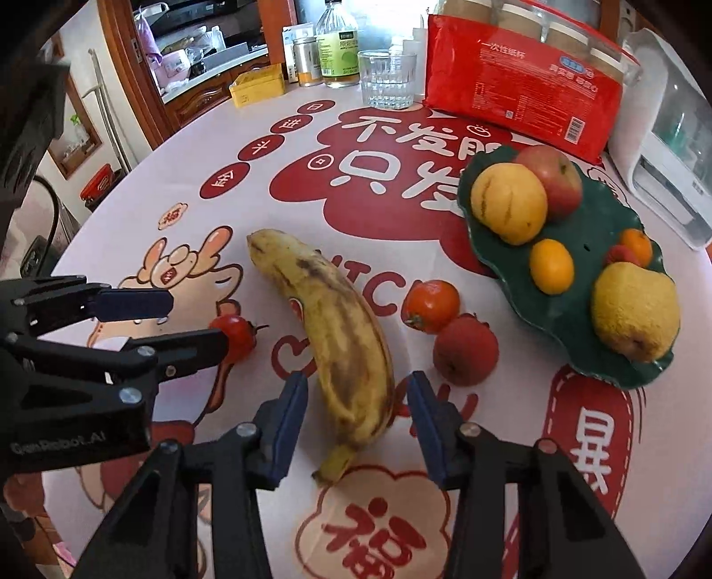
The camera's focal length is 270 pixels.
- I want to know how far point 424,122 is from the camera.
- Its depth is about 280mm.
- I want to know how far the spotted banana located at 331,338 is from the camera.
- Its depth is about 117mm.
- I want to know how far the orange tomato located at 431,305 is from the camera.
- Its depth is about 134mm.
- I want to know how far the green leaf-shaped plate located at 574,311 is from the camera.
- Its depth is about 138mm.
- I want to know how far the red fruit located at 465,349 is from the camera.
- Its depth is about 115mm.
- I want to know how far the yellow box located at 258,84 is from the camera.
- Its depth is about 351mm.
